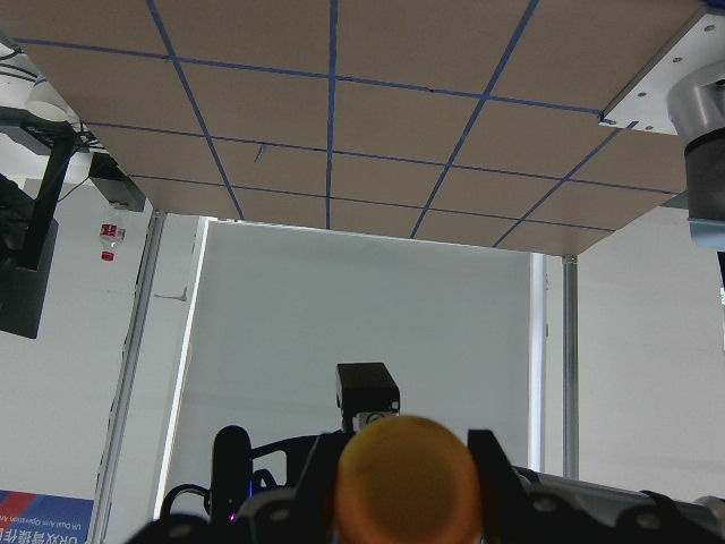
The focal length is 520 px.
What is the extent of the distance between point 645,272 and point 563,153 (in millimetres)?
1784

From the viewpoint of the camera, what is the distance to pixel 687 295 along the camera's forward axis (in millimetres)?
2454

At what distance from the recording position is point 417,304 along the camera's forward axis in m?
2.372

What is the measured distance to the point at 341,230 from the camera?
1.489 metres

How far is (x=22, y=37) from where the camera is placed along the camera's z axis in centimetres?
76.6

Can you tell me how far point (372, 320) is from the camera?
235.8cm

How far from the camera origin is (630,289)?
8.045ft

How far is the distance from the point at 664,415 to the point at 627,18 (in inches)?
87.63

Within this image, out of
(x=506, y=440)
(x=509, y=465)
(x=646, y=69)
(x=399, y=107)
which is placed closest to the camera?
(x=509, y=465)

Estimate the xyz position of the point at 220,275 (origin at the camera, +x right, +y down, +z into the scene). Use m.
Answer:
(-0.675, 0.034, 2.376)

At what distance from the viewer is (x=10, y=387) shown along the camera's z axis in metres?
2.292

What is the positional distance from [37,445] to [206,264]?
1062 mm

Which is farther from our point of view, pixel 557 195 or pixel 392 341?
pixel 392 341

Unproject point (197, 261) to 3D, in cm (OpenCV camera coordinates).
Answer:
(-77.8, -3.3, 237.7)

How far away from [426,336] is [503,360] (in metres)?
0.361

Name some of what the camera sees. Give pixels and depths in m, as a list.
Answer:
- cap [403, 482]: 0.128 m

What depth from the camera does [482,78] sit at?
0.774 metres

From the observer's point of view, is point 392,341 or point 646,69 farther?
point 392,341
